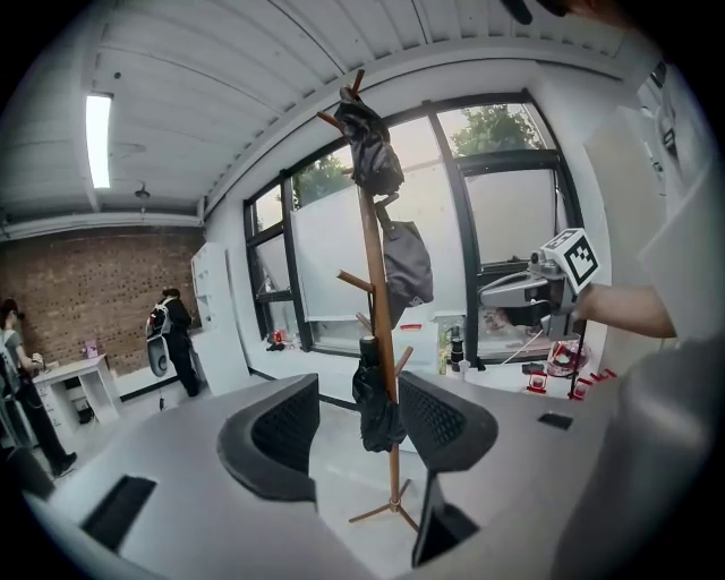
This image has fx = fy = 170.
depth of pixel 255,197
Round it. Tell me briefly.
I'd estimate 2.2 m.
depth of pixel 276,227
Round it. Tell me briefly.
I'd estimate 1.9 m.
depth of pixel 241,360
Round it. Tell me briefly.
I'd estimate 2.0 m.
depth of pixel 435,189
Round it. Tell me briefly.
I'd estimate 1.2 m.
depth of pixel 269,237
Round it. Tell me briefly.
I'd estimate 2.1 m.
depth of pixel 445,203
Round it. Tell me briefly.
I'd estimate 1.1 m.
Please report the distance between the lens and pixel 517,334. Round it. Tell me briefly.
Roughly 1.1 m from the viewpoint.
